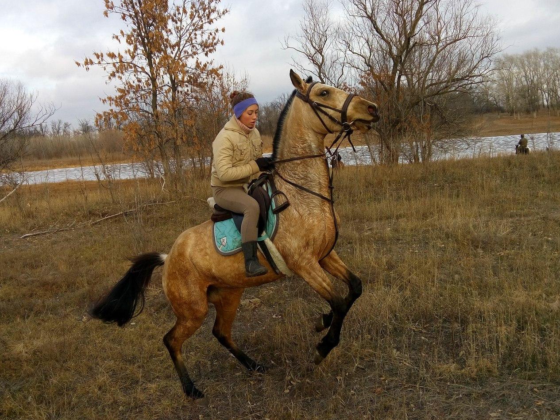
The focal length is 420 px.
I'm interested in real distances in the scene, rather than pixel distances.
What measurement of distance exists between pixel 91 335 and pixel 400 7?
1662 centimetres

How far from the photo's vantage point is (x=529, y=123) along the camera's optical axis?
115ft

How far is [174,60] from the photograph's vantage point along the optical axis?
45.2 ft

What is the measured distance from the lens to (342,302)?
3623 mm

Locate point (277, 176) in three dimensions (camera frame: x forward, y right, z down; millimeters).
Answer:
(3916, -21, -317)

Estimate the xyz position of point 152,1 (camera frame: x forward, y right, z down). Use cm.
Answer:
(1309, -405, -660)

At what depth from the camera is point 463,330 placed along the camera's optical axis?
4.45 metres

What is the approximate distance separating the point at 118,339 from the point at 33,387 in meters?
1.09

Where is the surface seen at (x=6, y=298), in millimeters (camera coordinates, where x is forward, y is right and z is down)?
(6849, -4486, 1442)

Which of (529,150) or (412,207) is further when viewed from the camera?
(529,150)

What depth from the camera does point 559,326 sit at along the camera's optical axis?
13.7 feet

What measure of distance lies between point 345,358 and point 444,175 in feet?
34.8

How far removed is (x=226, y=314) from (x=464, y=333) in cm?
246

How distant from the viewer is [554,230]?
24.2ft

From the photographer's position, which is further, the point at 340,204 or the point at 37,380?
the point at 340,204

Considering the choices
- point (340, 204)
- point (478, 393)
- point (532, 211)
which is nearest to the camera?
point (478, 393)

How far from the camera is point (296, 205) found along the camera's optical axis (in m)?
3.73

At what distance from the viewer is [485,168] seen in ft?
44.8

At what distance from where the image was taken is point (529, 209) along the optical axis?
8.98 meters

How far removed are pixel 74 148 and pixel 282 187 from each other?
35446 millimetres

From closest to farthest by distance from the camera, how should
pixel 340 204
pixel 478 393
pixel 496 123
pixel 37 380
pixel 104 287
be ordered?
pixel 478 393 < pixel 37 380 < pixel 104 287 < pixel 340 204 < pixel 496 123

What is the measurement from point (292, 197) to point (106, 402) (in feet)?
8.54

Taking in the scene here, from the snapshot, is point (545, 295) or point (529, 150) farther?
point (529, 150)
